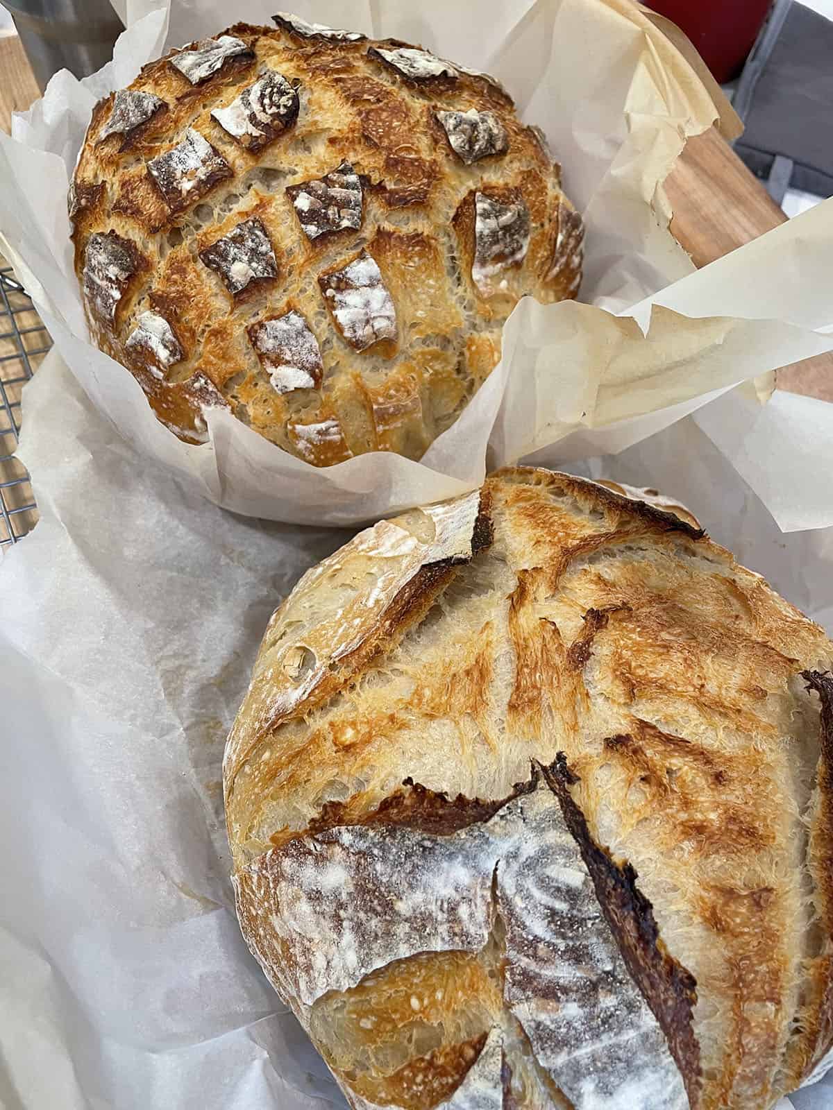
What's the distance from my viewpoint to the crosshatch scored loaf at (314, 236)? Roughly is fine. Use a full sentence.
The crosshatch scored loaf at (314, 236) sits 25 inches from the camera.
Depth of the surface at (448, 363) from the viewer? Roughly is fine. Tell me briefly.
The camera depth at the surface at (448, 363) is 26 inches.
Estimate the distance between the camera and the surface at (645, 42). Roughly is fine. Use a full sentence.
The distance between the lens and the surface at (645, 42) is 28 inches.
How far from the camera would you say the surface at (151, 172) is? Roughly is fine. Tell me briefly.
The depth of the surface at (151, 172) is 25 inches.
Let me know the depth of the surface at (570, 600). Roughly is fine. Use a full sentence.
The image puts the surface at (570, 600) at a depth of 23 inches.
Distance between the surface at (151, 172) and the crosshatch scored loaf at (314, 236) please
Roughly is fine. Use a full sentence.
The estimated distance from the crosshatch scored loaf at (314, 236) to the surface at (151, 172) is 3 inches.
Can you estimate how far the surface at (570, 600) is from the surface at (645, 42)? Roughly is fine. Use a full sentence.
The straight-line distance between the surface at (645, 42) and the surface at (570, 600) is 11 inches.
